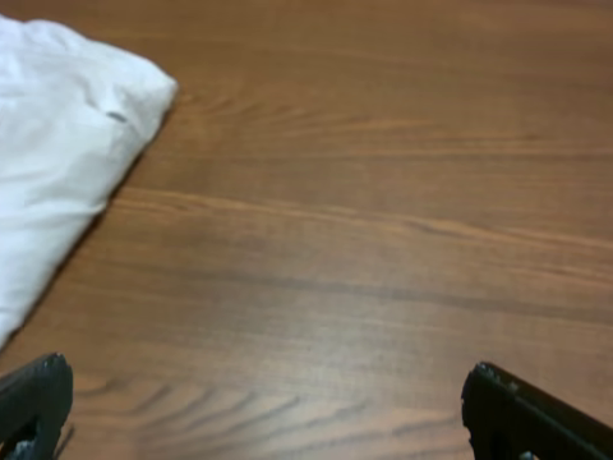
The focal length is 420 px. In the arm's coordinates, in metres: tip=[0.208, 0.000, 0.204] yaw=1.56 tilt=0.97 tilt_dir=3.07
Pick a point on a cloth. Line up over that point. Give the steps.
Cloth: pixel (12, 109)
Spot straight below the gripper: (241, 434)
Gap right in the picture ≈ -0.203 m
Gap up in the picture ≈ 0.239 m
Picture right, in the arm's axes = (cos(yaw), sin(yaw)) = (cos(1.56), sin(1.56)) = (0.011, 1.000)
Picture up, in the arm's axes = (-sin(yaw), cos(yaw)) = (-1.000, 0.011)
Move = gap right * picture right + gap up * picture up = -0.203 * (0.011, 1.000) + 0.239 * (-1.000, 0.011) = (-0.241, -0.200) m
Goal = tip + move = (0.208, 0.000) + (-0.241, -0.200) = (-0.033, -0.200) m
Length of the move = sqrt((-0.241)^2 + (-0.200)^2) = 0.313 m
Lined up before moving (within 0.02 m)? 0.313 >= 0.02, so no
